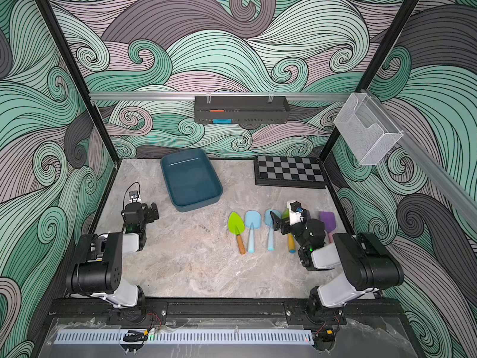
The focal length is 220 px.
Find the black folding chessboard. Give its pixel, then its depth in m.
(285, 171), 1.125 m
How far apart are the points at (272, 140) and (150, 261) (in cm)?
85.6
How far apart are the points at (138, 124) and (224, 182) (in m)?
0.532
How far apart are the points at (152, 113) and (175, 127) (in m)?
0.134
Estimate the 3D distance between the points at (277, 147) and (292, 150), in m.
0.094
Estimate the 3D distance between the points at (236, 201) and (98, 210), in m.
0.685
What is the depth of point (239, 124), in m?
1.122
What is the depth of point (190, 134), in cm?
116.5
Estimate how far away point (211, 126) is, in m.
1.117
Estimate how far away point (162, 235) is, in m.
0.943
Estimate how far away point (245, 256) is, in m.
0.879
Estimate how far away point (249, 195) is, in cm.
108.5
